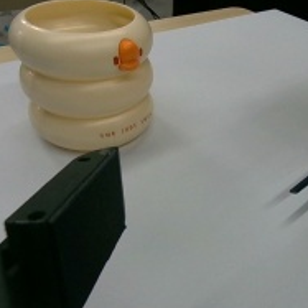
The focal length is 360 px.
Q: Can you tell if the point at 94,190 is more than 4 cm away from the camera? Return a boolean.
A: True
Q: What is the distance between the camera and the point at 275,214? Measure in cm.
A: 24.9 cm
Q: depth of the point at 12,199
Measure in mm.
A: 268 mm
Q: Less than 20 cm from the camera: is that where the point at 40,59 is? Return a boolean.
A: False
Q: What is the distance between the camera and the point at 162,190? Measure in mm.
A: 272 mm
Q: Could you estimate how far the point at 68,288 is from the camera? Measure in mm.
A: 75 mm
